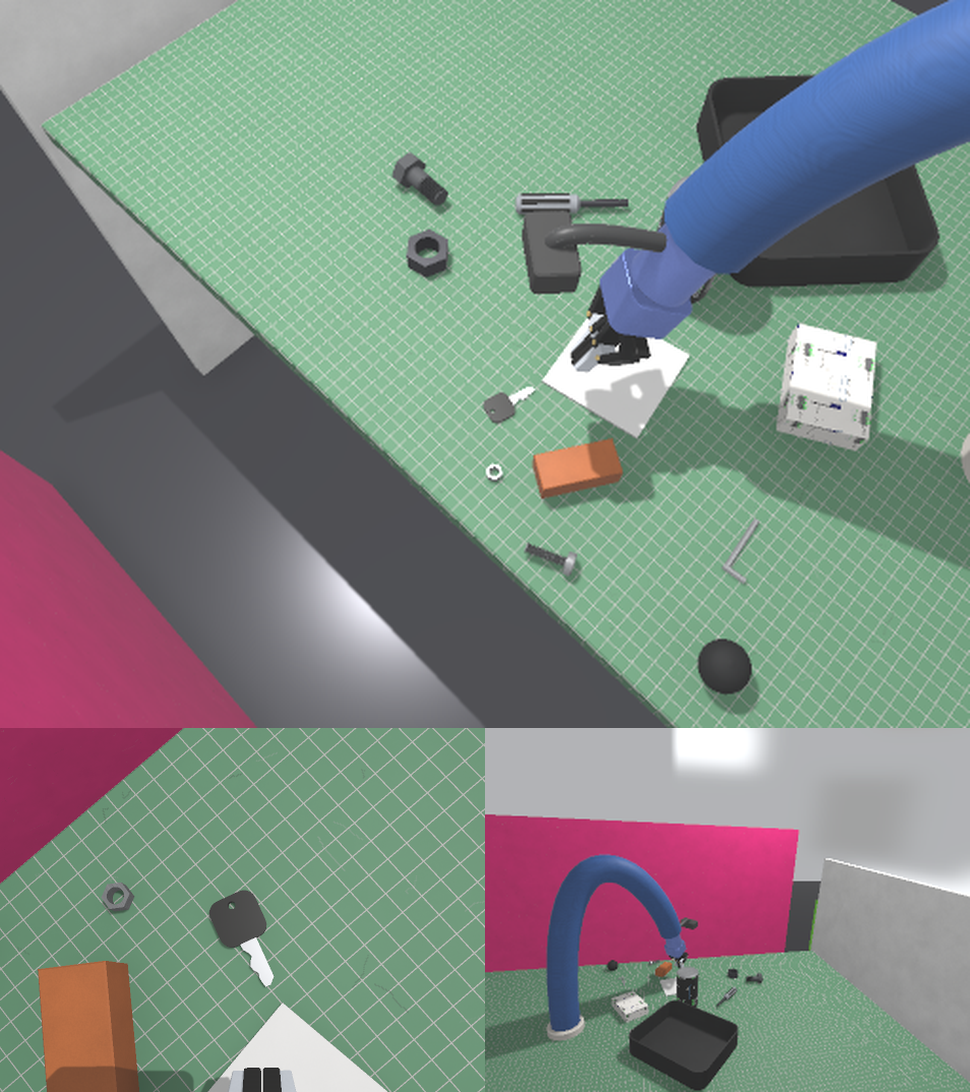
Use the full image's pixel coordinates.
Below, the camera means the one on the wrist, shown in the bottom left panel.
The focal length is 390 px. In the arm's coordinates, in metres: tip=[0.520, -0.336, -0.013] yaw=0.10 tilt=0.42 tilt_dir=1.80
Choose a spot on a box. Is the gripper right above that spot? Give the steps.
Box: at (88, 1043)
Spot straight below the gripper: (267, 1061)
Offset right in the picture ≈ -0.078 m
Offset up in the picture ≈ 0.012 m
Picture right, in the arm's axes = (cos(yaw), sin(yaw)) = (cos(0.10), sin(0.10)) = (0.995, 0.100)
Picture up, in the arm's axes = (-sin(yaw), cos(yaw)) = (-0.100, 0.995)
Move = offset right · picture right + offset up · picture up = -0.078 · (0.995, 0.100) + 0.012 · (-0.100, 0.995) = (-0.079, 0.004) m
Goal = tip + move = (0.520, -0.336) + (-0.079, 0.004) = (0.441, -0.332) m
Length of the move = √((-0.079)² + 0.004²) = 0.079 m
Lined up (within 0.02 m)? 0.079 ≥ 0.02, so no
